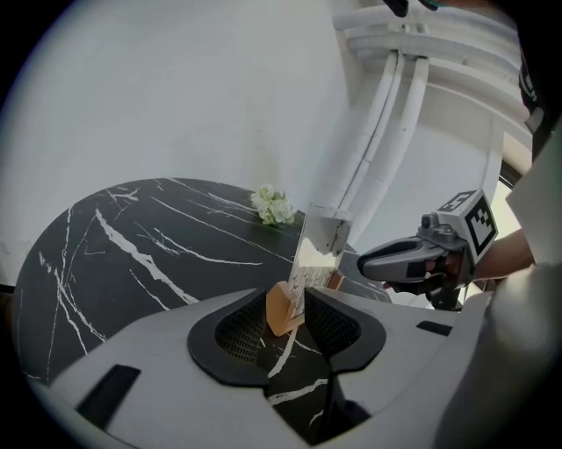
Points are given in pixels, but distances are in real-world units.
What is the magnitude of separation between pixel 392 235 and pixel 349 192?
1.185 feet

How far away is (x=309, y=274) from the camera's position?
0.131 metres

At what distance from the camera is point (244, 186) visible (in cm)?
65.0

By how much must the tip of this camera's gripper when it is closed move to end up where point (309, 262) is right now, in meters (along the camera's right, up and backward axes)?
(0.018, 0.016, -0.013)

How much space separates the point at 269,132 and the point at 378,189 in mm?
606

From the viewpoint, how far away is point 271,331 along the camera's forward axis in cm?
12.3

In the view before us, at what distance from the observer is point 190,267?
6.17 inches

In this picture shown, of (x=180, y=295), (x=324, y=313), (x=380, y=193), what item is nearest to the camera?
(x=324, y=313)

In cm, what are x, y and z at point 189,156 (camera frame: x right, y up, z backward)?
(-37.0, 26.7, -42.7)

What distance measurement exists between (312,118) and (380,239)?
32.37 inches

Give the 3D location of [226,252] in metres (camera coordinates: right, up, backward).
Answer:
(-0.096, -0.048, -0.211)

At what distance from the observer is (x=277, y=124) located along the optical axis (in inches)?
22.69

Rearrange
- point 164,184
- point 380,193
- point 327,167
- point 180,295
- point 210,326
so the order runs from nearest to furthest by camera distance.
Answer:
1. point 210,326
2. point 180,295
3. point 164,184
4. point 380,193
5. point 327,167

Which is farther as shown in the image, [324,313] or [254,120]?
[254,120]

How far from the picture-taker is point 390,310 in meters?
0.055

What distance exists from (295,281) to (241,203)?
37.6 centimetres

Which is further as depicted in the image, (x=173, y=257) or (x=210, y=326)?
(x=173, y=257)

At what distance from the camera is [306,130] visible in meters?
0.692

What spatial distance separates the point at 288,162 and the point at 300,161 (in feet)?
0.321

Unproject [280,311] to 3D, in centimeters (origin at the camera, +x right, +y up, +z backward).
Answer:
(-0.2, -8.8, -11.9)

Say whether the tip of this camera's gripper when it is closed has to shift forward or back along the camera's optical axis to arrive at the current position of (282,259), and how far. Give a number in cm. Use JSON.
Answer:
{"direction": "forward", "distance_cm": 14.2}

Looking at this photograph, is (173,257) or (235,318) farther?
(173,257)

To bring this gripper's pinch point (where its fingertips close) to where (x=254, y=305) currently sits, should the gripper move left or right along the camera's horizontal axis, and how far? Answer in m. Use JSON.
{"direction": "left", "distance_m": 0.029}

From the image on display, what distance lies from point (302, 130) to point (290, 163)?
21.3 centimetres

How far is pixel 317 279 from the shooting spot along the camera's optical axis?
0.468 feet

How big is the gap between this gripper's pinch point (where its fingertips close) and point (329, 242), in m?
0.057

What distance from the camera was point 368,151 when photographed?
581 mm
